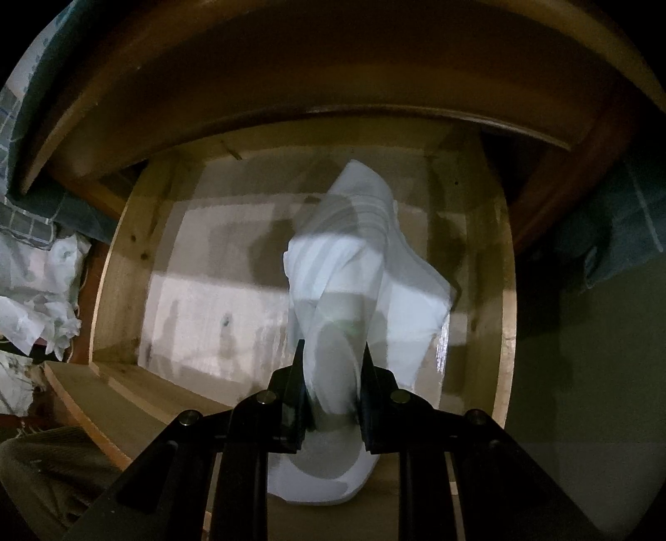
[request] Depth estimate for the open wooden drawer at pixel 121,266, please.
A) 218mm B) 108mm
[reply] A)
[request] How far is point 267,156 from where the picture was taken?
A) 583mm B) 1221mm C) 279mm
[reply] C)
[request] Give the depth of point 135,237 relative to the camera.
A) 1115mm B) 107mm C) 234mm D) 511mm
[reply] C)
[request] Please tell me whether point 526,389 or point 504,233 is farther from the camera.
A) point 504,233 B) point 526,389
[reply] B)
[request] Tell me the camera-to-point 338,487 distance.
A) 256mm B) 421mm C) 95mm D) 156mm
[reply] C)
